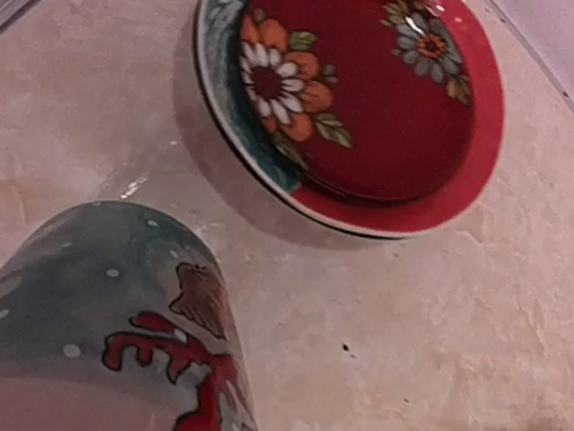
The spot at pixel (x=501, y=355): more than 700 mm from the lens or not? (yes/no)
no
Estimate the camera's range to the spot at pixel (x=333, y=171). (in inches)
about 10.0 in
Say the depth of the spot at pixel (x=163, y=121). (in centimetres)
about 28.6 cm
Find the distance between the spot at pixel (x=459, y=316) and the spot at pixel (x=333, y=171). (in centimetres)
about 16.6 cm
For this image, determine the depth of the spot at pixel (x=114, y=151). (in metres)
about 0.274 m
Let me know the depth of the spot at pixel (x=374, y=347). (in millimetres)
about 311 mm
